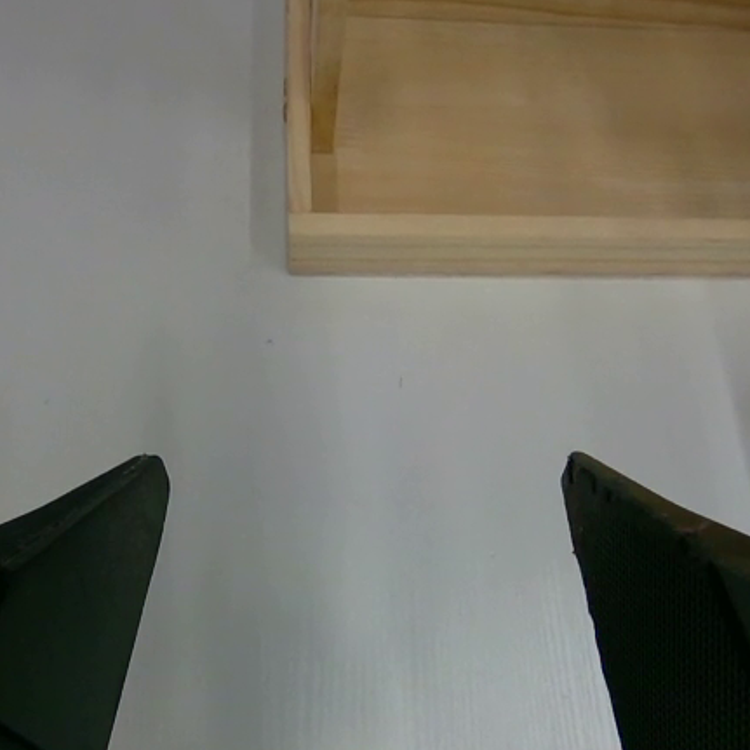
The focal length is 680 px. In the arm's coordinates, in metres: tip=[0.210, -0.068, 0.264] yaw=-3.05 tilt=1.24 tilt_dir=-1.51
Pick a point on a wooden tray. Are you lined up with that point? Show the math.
Wooden tray: at (496, 120)
Spot straight below the gripper: (319, 577)
Error right in the picture ≈ 0.122 m
Error up in the picture ≈ 0.323 m
Picture right, in the arm's axes = (cos(yaw), sin(yaw)) = (cos(-3.05), sin(-3.05)) = (-0.996, -0.091)
Picture up, in the arm's axes = (-sin(yaw), cos(yaw)) = (0.091, -0.996)
Move = error right * picture right + error up * picture up = 0.122 * (-0.996, -0.091) + 0.323 * (0.091, -0.996) = (-0.092, -0.333) m
Goal = tip + move = (0.210, -0.068) + (-0.092, -0.333) = (0.118, -0.401) m
Distance to move = sqrt((-0.092)^2 + (-0.333)^2) = 0.345 m
Lined up (within 0.02 m)? 0.345 >= 0.02, so no
